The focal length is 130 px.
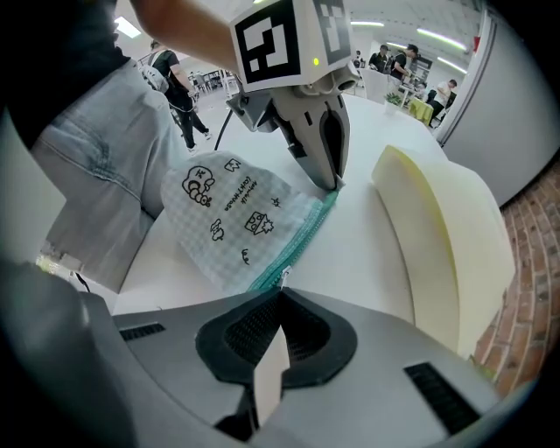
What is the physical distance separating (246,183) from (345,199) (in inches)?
5.02

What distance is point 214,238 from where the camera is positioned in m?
0.120

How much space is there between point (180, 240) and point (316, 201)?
16.1 cm

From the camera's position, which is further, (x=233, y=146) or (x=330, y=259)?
(x=233, y=146)

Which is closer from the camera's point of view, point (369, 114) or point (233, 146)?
point (233, 146)

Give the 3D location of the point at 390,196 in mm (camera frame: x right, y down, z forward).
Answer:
(142, -36, 142)

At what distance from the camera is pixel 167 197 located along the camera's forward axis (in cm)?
11.5

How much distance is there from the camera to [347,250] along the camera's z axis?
0.136m

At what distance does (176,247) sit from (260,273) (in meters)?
0.123

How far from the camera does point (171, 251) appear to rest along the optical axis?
14.5 centimetres

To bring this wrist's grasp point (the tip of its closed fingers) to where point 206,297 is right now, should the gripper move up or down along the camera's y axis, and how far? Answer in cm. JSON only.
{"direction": "down", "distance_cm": 2.7}

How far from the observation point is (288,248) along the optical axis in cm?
12.4

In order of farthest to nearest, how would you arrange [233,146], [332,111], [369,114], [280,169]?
[369,114] > [233,146] > [280,169] > [332,111]

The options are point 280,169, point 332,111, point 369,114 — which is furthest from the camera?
point 369,114

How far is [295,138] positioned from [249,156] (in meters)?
0.128

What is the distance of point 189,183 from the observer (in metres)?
0.120

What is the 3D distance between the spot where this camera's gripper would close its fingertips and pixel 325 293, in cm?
5.3

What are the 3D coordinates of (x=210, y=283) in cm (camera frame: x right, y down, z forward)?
(-7.8, 6.5, 12.7)

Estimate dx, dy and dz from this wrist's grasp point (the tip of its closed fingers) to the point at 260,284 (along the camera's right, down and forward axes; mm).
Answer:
(-14, 6, 14)

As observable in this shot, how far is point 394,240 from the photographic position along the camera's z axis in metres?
0.136

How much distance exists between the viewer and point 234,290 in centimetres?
12.1

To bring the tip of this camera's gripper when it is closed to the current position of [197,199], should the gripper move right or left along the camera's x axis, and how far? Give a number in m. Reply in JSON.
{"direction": "left", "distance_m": 0.085}

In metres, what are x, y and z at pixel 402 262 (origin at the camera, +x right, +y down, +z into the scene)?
(0.146, 0.046, 0.123)

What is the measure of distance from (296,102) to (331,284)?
168 millimetres

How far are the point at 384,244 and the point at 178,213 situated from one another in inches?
9.39

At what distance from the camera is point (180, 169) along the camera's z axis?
0.380ft

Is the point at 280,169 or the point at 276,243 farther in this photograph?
the point at 280,169
